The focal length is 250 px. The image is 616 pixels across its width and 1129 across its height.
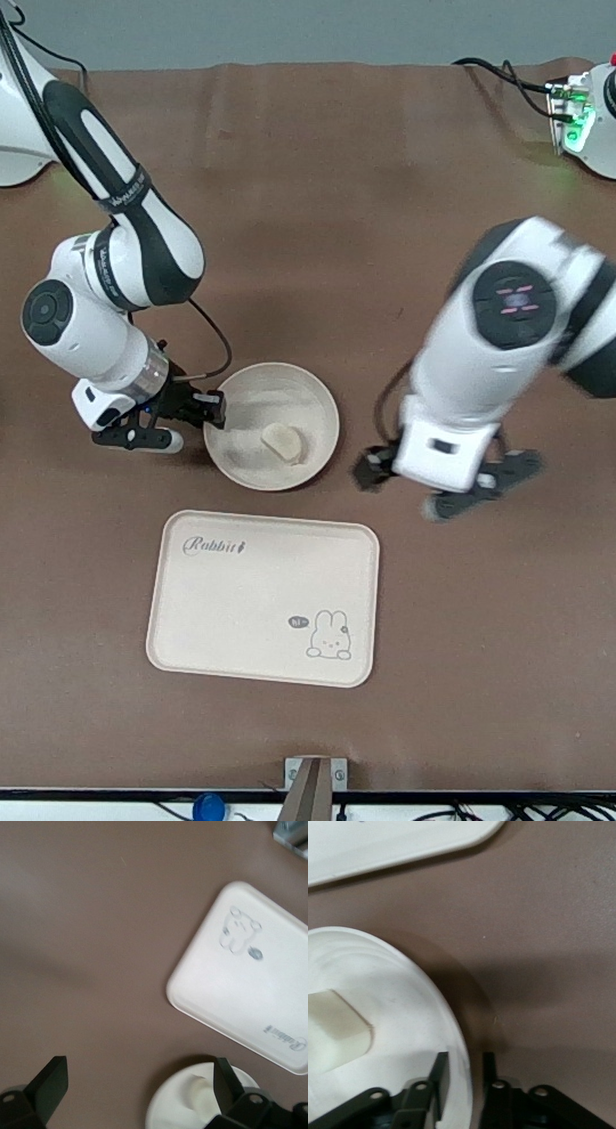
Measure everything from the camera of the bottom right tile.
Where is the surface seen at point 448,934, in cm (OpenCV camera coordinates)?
(-0.9, -2.7, 16.5)

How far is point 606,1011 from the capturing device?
0.431 ft

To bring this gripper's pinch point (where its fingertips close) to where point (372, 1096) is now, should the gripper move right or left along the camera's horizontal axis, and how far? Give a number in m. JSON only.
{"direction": "left", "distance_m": 0.041}

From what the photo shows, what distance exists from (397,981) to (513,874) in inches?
4.02

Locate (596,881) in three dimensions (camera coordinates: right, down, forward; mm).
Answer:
(70, -49, 124)

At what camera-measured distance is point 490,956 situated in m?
0.155

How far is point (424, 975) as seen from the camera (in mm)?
163

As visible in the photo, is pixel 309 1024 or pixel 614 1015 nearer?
pixel 614 1015

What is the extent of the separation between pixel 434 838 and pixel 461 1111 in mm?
170

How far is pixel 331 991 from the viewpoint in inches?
7.95

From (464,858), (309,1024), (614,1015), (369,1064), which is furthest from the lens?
(369,1064)

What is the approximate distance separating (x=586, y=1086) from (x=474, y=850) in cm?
15.7

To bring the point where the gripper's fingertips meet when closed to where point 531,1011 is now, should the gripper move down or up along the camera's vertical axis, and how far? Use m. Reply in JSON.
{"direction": "up", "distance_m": 0.038}

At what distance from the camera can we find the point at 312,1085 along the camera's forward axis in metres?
0.237

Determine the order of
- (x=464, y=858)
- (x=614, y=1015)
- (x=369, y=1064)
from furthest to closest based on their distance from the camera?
(x=369, y=1064), (x=464, y=858), (x=614, y=1015)

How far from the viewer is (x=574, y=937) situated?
0.436 ft

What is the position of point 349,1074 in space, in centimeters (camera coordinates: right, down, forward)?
(-9.8, 8.6, 22.3)

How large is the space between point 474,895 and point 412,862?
0.050 metres

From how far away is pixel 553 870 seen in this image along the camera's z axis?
13.2cm

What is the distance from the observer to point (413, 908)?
0.567 ft

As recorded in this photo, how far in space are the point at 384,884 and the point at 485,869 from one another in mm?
76

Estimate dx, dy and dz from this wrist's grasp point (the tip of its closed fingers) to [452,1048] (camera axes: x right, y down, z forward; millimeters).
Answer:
(-9, -12, 0)

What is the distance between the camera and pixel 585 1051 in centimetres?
13.9

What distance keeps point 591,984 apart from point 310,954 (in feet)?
0.629

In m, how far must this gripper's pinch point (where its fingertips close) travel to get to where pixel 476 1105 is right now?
0.031

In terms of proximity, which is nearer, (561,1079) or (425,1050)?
(561,1079)

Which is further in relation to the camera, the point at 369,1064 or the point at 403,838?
the point at 369,1064
